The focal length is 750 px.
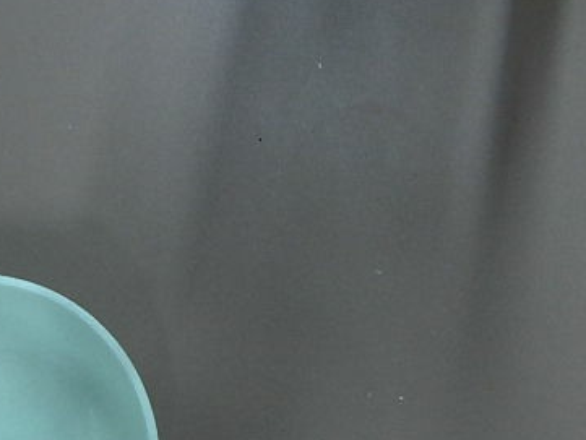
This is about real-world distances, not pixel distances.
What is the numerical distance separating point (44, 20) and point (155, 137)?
77mm

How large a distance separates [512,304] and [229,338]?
12.0 cm

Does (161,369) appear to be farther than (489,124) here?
No

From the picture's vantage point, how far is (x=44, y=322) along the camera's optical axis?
0.901 feet

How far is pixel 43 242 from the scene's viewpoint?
1.043ft

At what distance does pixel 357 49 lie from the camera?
13.60 inches

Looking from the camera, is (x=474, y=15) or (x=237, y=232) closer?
(x=237, y=232)

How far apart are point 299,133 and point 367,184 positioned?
0.123ft

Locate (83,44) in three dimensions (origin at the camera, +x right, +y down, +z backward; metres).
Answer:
(-0.096, -0.081, -0.335)

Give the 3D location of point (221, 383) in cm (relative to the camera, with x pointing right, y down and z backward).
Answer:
(-3.0, 6.9, -31.4)

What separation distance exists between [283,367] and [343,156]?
0.313 feet

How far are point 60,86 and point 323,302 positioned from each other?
152 mm

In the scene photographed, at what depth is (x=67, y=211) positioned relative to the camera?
0.321 metres

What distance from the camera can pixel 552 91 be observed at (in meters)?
0.349

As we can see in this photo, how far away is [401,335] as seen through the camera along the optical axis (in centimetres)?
32.3

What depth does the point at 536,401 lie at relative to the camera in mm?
323

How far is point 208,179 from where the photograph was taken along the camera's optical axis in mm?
329

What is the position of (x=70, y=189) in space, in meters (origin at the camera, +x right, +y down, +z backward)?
(-0.098, -0.014, -0.323)

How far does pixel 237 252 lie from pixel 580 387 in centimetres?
15.2

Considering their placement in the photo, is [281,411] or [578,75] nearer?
[281,411]

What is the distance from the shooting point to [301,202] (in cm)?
33.0
